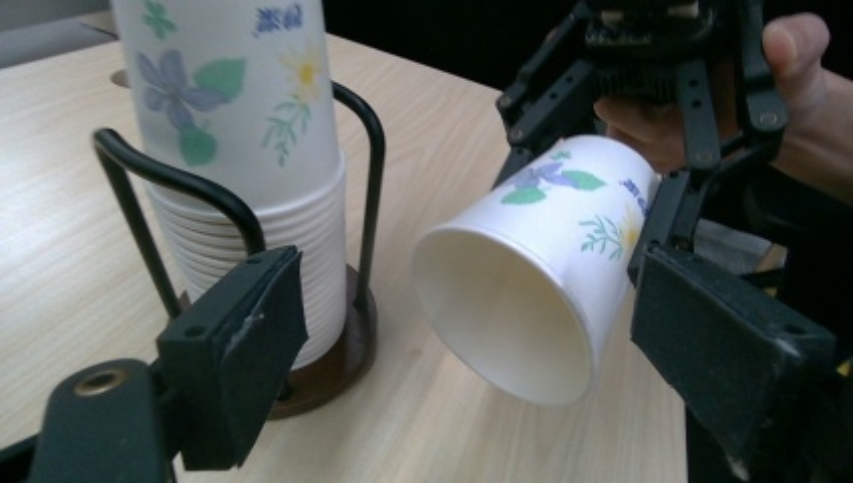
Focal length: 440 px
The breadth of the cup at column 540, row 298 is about 6.0 cm.
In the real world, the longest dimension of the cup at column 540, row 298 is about 9.3 cm.
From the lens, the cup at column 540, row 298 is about 13.2 cm away.
